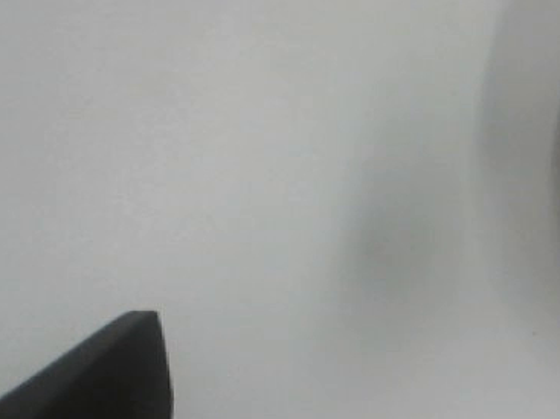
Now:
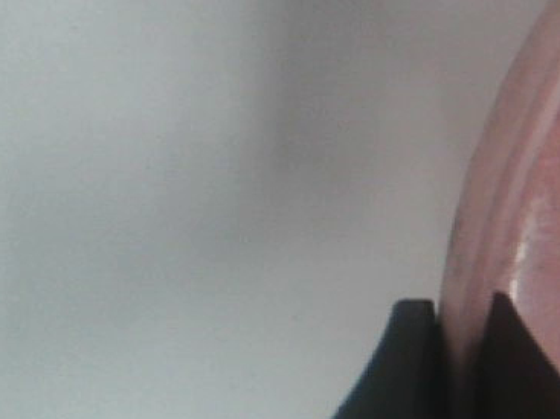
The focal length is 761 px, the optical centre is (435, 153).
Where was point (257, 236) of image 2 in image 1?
[518, 174]
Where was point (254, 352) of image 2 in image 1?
[507, 267]
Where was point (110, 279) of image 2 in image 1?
[413, 187]
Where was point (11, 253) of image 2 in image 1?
[354, 157]
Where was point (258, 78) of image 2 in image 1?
[530, 52]
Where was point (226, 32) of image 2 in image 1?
[510, 16]
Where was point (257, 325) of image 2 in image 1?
[512, 245]
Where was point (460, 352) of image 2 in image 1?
on the gripper
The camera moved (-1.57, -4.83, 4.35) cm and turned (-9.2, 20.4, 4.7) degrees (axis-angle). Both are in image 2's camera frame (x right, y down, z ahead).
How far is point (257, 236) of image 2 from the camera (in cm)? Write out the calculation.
Same point in image 1: (518, 174)
Lens distortion: small
Without the rotation = (518, 174) rotated by (9.2, -20.4, -4.7) degrees = (238, 53)
Shift in y = 53 − 236 = -183 px
Pixels from centre = 53 − 153 = -100 px
Depth = (focal length × move down − pixels from centre × move ahead) / shift = (761 × (-4.83) − (-100) × 4.35) / (-183) = (-3675.63 − (-435)) / (-183) = -3240.63 / (-183) = 17.7 cm
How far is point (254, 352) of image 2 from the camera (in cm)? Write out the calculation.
Same point in image 1: (507, 267)
Lens distortion: small
Without the rotation = (507, 267) rotated by (9.2, -20.4, -4.7) degrees = (236, 149)
Shift in y = 149 − 352 = -203 px
Pixels from centre = 149 − 153 = -4 px
Depth = (focal length × move down − pixels from centre × move ahead) / shift = (761 × (-4.83) − (-4) × 4.35) / (-203) = (-3675.63 − (-17.4)) / (-203) = -3658.23 / (-203) = 18.0 cm
